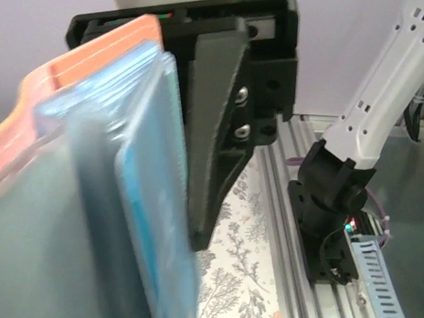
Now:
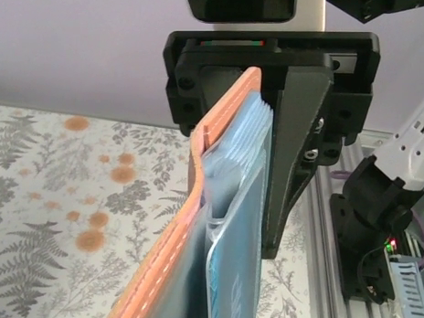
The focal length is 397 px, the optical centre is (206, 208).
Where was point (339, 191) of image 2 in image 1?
[295, 177]
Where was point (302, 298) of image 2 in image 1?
[268, 288]
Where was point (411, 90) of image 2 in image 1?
[356, 73]
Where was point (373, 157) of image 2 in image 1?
[323, 141]
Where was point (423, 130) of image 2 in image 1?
[367, 108]
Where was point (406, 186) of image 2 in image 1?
[357, 166]
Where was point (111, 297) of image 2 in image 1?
hidden
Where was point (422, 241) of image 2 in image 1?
[380, 219]
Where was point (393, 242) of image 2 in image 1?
[352, 223]
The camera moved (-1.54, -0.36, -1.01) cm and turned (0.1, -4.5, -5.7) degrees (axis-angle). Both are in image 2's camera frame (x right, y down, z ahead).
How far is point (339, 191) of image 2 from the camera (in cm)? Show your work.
Same point in image 1: (295, 177)
Lens distortion: small
Corrected for the turn = (295, 177) rotated by (-0.1, 4.5, 5.7) degrees = (331, 188)
Parallax in x = 331 − 339 = -8 px, too small to triangulate
Estimated depth ≈ 68.8 cm
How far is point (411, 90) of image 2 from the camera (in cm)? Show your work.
Same point in image 1: (356, 73)
Lens distortion: small
Corrected for the turn = (356, 73) rotated by (-0.1, 4.5, 5.7) degrees = (406, 87)
Parallax in x = 406 − 411 = -5 px, too small to triangulate
Estimated depth ≈ 74.8 cm
